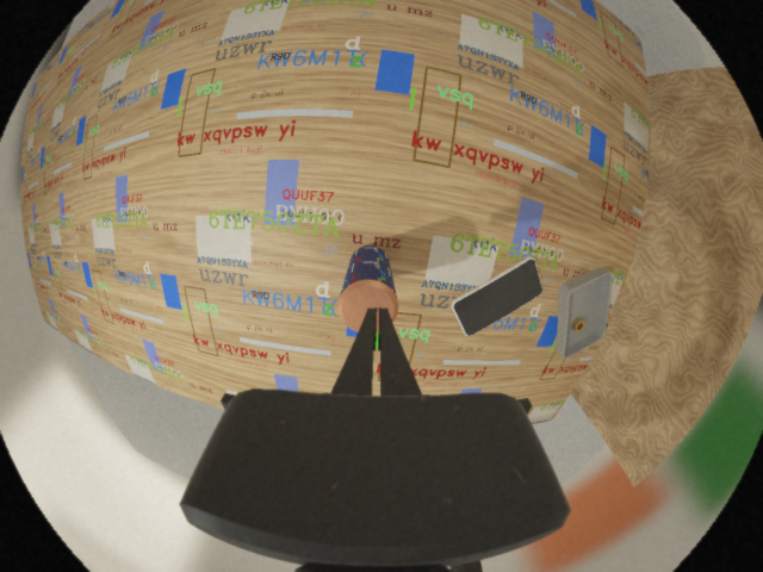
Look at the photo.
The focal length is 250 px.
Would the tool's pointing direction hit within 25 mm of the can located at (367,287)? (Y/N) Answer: Y.
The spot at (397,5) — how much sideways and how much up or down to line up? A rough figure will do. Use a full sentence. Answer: To line the gripper up with the spot at (397,5), it should move 26 mm right and 371 mm up.
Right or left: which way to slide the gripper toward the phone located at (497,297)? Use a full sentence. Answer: The phone located at (497,297) is positioned to the gripper's right.
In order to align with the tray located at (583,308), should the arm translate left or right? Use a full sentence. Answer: Compared with the jaws, the tray located at (583,308) is off to the right.
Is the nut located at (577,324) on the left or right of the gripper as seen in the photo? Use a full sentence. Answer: To grasp the nut located at (577,324), the jaws have to slide right.
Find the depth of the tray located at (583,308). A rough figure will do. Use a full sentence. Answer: In this image, the depth of the tray located at (583,308) is roughly 381 mm.
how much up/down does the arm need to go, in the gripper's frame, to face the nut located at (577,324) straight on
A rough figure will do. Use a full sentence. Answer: The TCP, moving up or down in the tool frame to center on the nut located at (577,324), needs to go 127 mm down.
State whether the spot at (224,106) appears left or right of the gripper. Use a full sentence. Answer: Relative to the gripper, the spot at (224,106) is on the left.
